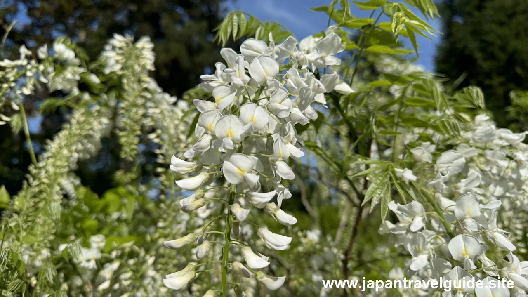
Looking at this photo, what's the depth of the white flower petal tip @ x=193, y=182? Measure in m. 0.293m
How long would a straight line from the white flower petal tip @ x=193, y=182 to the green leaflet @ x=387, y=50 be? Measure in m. 0.223m
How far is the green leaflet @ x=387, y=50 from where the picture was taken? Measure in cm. 41.1cm
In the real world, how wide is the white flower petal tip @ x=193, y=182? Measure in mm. 9mm
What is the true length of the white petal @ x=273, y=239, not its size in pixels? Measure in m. 0.021m
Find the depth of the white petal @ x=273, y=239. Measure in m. 0.295m
